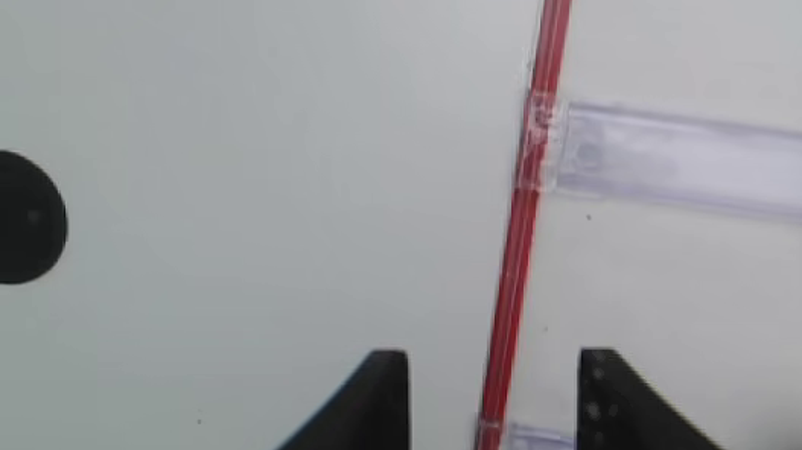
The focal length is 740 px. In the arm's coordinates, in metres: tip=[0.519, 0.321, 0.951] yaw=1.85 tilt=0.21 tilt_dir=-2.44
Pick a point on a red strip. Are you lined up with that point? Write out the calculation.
Red strip: pixel (519, 282)
Going straight down, the gripper lands at: (526, 217)
Error right in the picture ≈ -0.003 m
Error up in the picture ≈ -0.027 m
Picture right, in the arm's axes = (cos(yaw), sin(yaw)) = (cos(1.85), sin(1.85)) = (-0.276, 0.961)
Picture up, in the arm's axes = (-sin(yaw), cos(yaw)) = (-0.961, -0.276)
Move = error right * picture right + error up * picture up = -0.003 * (-0.276, 0.961) + (-0.027) * (-0.961, -0.276) = (0.027, 0.005) m
Goal = tip + move = (0.519, 0.321) + (0.027, 0.005) = (0.546, 0.326) m
Length of the move = sqrt(0.027^2 + 0.005^2) = 0.027 m
Lined up (within 0.02 m)? 0.027 >= 0.02, so no
